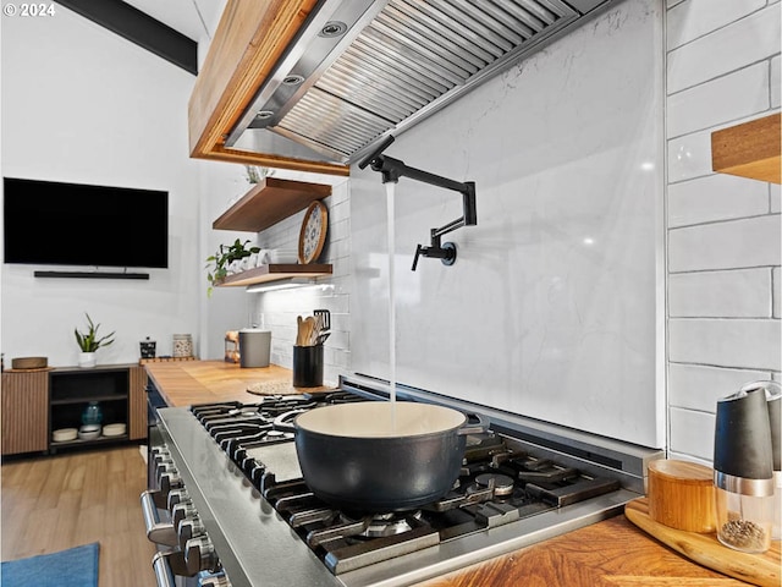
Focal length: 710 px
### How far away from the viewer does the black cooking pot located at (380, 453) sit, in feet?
3.4 feet

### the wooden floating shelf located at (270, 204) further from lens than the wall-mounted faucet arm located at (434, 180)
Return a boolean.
True

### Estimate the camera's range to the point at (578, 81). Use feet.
4.6 feet

